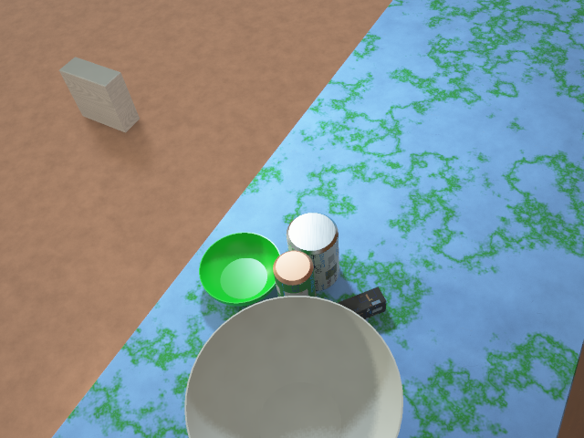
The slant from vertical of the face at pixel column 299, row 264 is 90 degrees.
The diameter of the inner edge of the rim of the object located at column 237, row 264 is 12 centimeters.
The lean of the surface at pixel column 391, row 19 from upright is 90 degrees.
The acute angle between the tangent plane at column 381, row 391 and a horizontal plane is 61 degrees.
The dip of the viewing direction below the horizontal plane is 53 degrees.
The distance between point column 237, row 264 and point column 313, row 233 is 16 centimeters.
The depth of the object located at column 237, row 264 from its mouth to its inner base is 3 centimeters.
